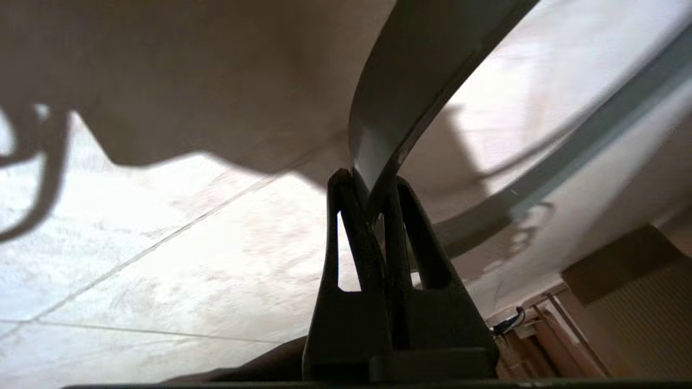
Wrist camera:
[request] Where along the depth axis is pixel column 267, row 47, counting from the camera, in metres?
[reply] approximately 0.118 m
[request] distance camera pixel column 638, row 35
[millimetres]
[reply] approximately 207 mm
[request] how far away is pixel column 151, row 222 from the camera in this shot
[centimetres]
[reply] approximately 16.5 cm
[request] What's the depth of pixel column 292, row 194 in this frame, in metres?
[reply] approximately 0.192 m
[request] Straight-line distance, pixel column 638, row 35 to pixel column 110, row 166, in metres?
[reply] approximately 0.286 m
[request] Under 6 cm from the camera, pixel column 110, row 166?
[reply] nope
